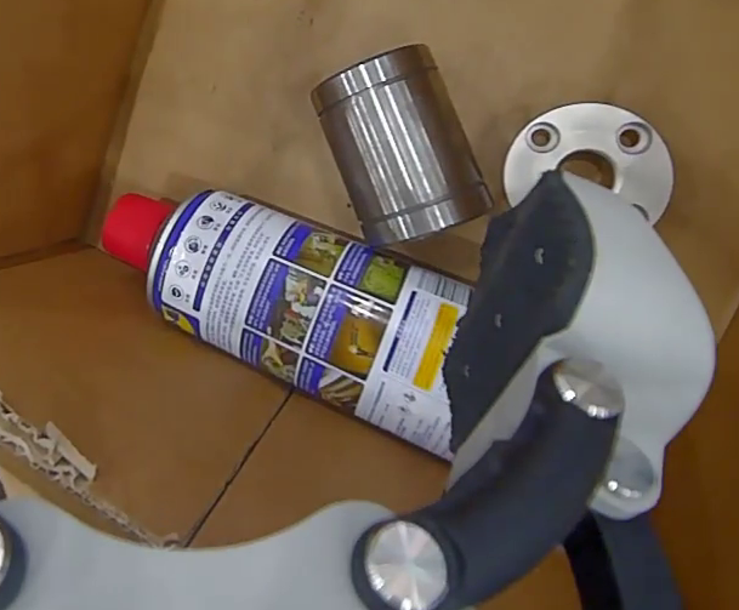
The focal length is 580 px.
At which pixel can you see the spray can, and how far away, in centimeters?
(308,324), 22.9 centimeters

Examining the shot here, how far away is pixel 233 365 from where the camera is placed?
258 mm

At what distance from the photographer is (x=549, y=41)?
0.249 metres

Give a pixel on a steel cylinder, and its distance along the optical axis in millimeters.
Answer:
(398, 143), 220 millimeters

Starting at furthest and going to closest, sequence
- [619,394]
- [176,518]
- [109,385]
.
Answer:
[109,385]
[176,518]
[619,394]

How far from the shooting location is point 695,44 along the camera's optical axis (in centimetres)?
24.1

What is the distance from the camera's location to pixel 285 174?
0.282 metres

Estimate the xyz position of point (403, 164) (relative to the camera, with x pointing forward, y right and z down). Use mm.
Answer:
(222, 13, -52)

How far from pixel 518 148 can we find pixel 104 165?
0.208m

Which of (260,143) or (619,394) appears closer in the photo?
(619,394)

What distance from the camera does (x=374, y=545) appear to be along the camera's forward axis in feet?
0.218

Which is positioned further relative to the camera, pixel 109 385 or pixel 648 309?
pixel 109 385

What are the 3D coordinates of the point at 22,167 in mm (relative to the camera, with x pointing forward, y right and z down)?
(230, -154, -57)

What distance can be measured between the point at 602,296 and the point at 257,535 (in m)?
0.131

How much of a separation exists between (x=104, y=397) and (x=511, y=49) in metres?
0.217

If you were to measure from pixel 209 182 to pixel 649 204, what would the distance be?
19.4 centimetres

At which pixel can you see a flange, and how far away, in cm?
(587,159), 25.3 cm

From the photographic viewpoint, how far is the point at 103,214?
0.989 ft

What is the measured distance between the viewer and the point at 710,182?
0.255 meters

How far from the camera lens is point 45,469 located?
16.4 cm
